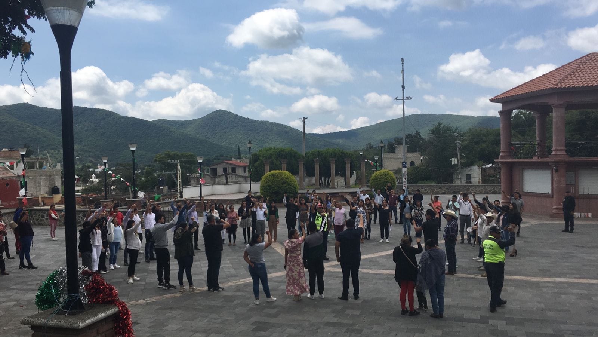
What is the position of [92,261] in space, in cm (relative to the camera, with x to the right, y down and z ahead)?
(-478, 216, 1027)

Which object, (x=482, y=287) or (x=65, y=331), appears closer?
(x=65, y=331)

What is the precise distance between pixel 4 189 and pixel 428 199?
31.4 meters

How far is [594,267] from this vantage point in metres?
10.7

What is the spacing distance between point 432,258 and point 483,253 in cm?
463

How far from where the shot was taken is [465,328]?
670 centimetres

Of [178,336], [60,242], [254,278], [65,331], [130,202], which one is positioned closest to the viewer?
[65,331]

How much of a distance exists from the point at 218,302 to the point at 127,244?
3.23 meters

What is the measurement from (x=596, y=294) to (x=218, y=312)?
711 centimetres

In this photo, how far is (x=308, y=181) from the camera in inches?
2480

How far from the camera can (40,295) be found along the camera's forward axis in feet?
16.3

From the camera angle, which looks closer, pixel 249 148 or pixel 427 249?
pixel 427 249

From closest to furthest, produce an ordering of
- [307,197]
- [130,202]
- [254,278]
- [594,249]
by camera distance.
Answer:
[254,278] < [594,249] < [130,202] < [307,197]

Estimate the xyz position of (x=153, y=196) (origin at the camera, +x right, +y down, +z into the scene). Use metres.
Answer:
(-13.62, 2.66, 41.56)

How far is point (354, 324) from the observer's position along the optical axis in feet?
22.7

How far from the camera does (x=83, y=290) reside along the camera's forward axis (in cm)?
484

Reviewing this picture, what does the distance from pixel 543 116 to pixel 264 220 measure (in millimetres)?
17574

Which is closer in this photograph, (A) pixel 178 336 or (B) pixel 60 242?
(A) pixel 178 336

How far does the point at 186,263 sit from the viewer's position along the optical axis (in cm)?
916

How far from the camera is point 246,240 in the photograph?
1532 cm

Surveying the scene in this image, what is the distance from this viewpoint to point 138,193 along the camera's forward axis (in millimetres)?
19797

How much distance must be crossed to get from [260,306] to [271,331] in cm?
135

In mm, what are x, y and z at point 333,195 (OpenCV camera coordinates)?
(2665, 2126, 34531)
